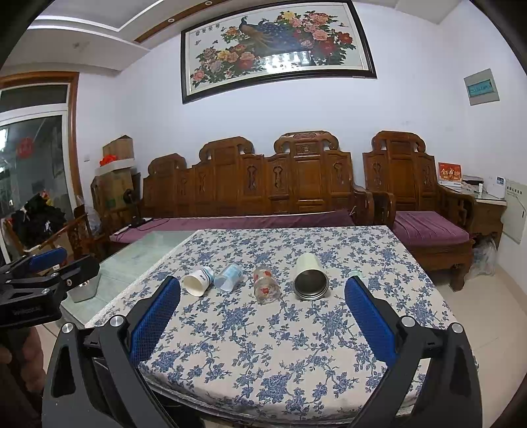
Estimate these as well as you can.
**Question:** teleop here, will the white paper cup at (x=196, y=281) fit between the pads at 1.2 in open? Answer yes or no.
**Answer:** no

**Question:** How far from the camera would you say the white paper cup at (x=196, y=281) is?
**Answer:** The camera is separated from the white paper cup at (x=196, y=281) by 21 in.

